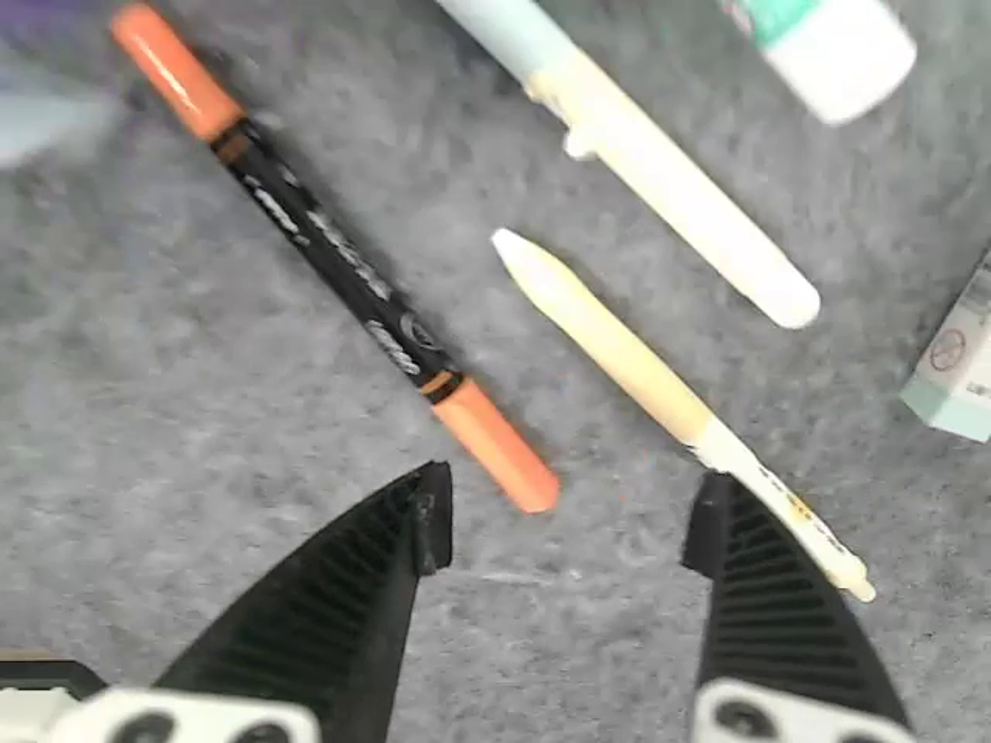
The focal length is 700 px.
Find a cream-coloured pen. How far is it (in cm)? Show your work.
Location: (545, 279)
Opposite edges: (669, 431), (699, 400)
Size in pixels = sqrt((699 - 669)^2 + (431 - 400)^2) = 43 px
True size: about 1.1 cm
Depth = focal length * true size / size in pixels = 700 * 1.1 / 43 = 17.9 cm
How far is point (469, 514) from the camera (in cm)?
20.1
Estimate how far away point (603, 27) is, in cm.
15.0
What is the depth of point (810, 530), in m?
0.194
